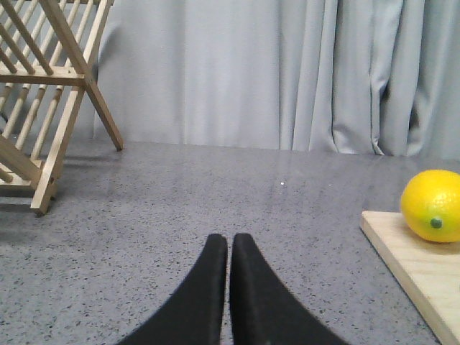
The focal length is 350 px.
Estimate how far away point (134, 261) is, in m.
0.312
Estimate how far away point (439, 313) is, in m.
0.242
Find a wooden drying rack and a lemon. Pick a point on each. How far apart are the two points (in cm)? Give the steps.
Wooden drying rack: at (34, 169), depth ≈ 38.0 cm
Lemon: at (430, 198), depth ≈ 31.3 cm
Difference in the image plane ≈ 38.4 cm
Depth difference = 38.0 - 31.3 = 6.7 cm
Total distance = sqrt(difference in the image plane^2 + depth difference^2) = sqrt(38.4^2 + 6.7^2) = 39.0 cm
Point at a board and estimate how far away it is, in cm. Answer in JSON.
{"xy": [425, 267], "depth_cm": 29.5}
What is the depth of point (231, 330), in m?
0.233
